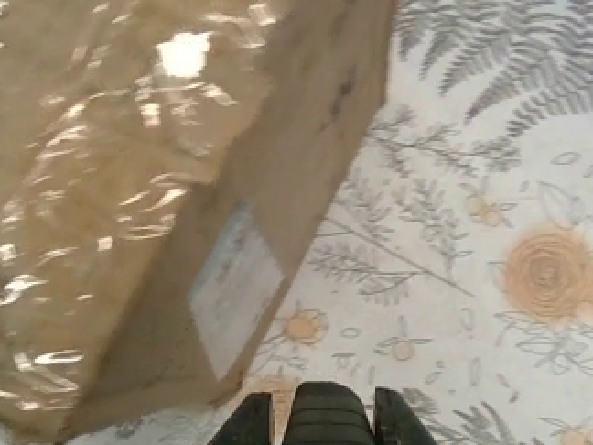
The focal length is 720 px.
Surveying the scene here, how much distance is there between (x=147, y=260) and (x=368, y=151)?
0.236 metres

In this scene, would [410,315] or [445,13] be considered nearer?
[410,315]

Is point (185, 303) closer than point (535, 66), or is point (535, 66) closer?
point (185, 303)

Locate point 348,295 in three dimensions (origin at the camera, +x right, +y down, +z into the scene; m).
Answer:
(0.025, 0.035, 0.336)

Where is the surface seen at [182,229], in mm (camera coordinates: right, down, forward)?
(-21, 2, 135)

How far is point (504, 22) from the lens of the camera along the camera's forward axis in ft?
1.179

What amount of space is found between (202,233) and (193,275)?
14mm

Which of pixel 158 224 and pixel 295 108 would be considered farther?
pixel 295 108

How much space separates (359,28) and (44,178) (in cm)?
12.2

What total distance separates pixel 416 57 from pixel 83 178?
0.854ft

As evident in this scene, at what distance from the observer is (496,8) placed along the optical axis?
36.1 cm

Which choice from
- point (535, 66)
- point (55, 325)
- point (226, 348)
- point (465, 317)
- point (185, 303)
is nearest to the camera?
point (55, 325)

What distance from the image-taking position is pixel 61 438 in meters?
0.124

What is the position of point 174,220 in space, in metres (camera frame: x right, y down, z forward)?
(-0.021, 0.000, 0.128)

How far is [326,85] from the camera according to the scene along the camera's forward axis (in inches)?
8.23

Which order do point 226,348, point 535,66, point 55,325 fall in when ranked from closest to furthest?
point 55,325 → point 226,348 → point 535,66

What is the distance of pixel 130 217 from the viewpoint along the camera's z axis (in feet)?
0.413

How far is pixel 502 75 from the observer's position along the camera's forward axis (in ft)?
1.161

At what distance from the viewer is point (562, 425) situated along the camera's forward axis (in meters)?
0.316

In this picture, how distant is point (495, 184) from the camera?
0.343 metres

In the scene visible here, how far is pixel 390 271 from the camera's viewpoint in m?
0.337

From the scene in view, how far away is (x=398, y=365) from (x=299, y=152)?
5.85 inches

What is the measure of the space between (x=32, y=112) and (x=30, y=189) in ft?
0.044
